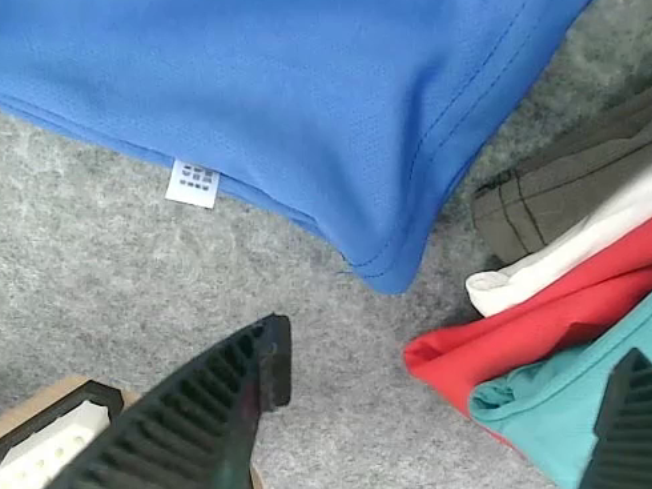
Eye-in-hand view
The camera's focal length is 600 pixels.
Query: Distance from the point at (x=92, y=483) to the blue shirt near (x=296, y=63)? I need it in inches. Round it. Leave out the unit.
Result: 5
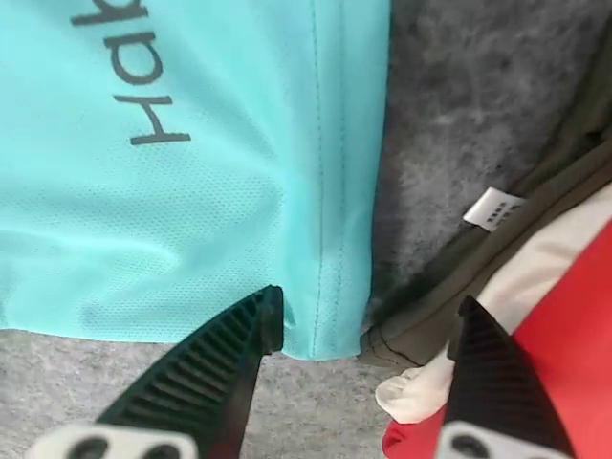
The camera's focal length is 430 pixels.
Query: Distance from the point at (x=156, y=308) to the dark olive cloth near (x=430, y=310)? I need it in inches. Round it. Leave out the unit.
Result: 4
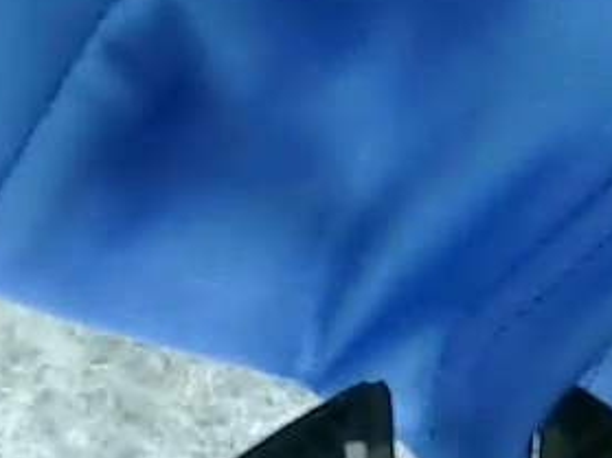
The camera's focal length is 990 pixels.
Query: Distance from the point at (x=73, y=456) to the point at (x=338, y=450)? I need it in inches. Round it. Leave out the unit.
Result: 2
